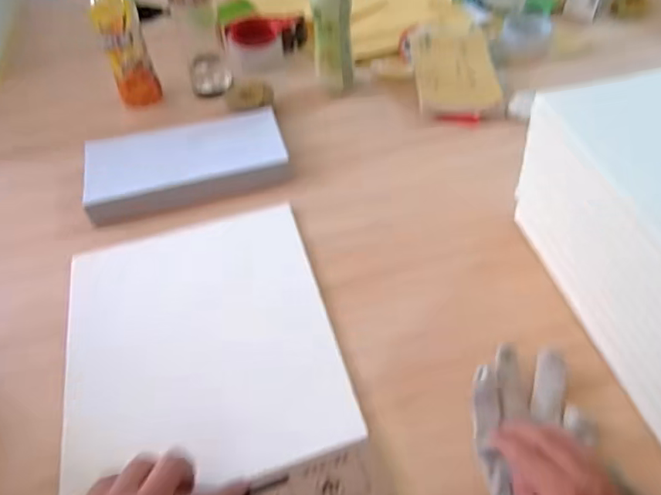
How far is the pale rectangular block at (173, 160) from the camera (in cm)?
71.9
